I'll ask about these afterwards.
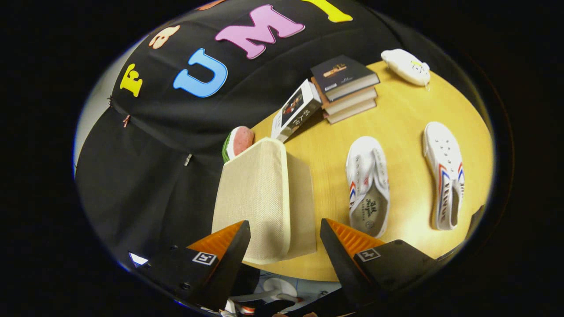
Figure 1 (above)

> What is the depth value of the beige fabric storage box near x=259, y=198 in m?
roughly 0.219m
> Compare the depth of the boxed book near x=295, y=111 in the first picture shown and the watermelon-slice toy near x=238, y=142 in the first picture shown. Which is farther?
the watermelon-slice toy
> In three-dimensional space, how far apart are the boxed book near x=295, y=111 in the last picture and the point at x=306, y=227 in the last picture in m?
roughly 0.384m
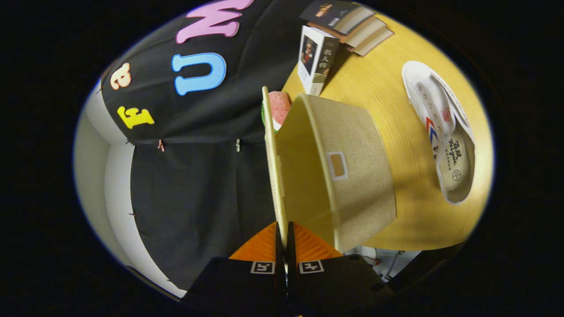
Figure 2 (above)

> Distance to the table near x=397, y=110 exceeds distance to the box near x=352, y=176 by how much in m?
roughly 0.027m
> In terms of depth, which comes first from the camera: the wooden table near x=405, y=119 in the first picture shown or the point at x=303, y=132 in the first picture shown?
the wooden table near x=405, y=119 in the first picture shown
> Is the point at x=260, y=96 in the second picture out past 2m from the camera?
nope
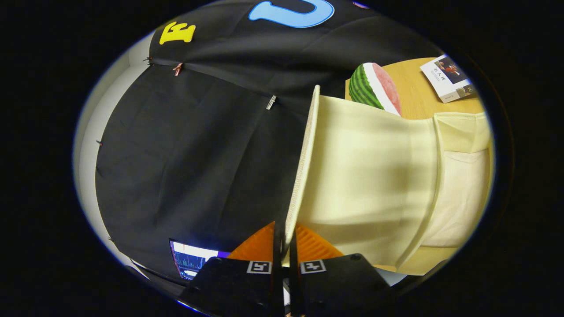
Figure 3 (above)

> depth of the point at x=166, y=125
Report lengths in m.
roughly 0.518m
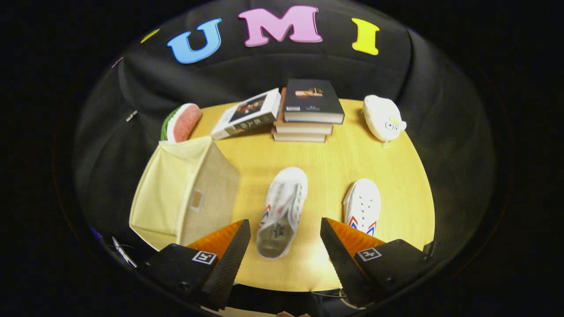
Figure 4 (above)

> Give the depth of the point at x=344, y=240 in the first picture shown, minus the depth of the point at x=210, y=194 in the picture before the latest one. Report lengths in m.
-0.511m
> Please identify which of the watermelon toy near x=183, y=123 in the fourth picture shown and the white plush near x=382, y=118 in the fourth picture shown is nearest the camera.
the white plush
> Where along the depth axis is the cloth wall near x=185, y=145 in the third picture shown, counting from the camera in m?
roughly 0.568m
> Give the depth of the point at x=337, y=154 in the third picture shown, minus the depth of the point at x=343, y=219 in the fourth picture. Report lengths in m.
-0.111m
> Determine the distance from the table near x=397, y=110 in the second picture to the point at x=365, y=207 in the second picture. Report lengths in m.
roughly 0.221m
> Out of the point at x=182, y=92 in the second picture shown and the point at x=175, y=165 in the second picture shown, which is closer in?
the point at x=182, y=92 in the second picture shown
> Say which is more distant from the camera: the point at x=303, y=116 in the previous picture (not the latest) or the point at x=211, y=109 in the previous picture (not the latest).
the point at x=303, y=116 in the previous picture (not the latest)
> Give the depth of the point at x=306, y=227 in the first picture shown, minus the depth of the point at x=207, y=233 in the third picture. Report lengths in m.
-0.292m
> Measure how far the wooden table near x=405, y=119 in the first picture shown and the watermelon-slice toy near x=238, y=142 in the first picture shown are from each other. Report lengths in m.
roughly 0.624m
